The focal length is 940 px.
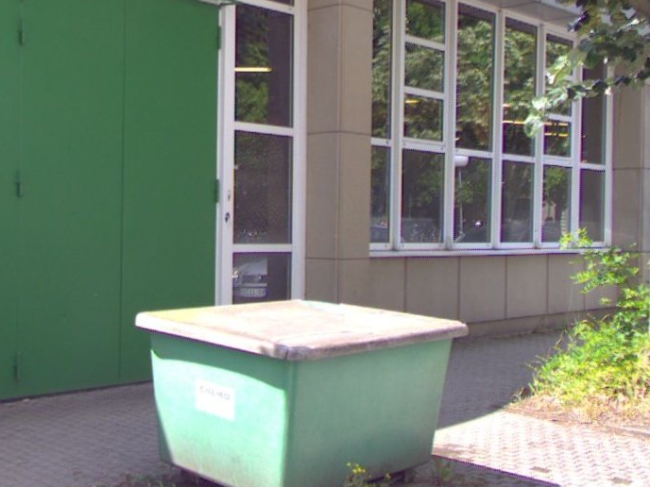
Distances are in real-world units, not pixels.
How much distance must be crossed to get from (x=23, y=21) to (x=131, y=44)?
1.16m

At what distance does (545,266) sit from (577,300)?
3.58ft

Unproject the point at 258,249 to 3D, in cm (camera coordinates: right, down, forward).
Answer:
(-67, 6, 942)

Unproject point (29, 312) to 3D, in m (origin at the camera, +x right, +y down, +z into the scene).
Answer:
(-2.32, 0.54, 7.17)

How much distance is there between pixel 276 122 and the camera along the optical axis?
31.3 ft

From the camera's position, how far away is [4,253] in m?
6.99

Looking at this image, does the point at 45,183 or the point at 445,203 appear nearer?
the point at 45,183

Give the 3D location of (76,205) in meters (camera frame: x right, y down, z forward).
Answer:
(-2.04, -0.31, 7.53)

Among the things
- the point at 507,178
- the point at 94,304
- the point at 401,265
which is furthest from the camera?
the point at 507,178

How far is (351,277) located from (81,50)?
369 cm

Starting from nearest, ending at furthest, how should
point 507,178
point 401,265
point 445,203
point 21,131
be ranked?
point 21,131 < point 401,265 < point 445,203 < point 507,178

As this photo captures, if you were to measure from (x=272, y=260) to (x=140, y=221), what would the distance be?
11.9 ft

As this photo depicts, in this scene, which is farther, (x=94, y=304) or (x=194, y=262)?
(x=194, y=262)

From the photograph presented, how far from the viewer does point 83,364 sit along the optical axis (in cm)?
764

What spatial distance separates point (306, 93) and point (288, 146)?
0.57 m

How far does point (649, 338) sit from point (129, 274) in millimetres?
4220

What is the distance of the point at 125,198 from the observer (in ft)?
26.2

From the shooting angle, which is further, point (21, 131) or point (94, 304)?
point (94, 304)

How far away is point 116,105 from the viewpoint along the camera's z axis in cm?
786

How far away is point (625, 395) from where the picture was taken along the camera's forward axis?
26.0 feet

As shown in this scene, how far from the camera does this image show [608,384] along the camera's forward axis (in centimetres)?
827

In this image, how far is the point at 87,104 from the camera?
7600 millimetres

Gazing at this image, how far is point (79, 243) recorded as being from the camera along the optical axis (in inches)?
299
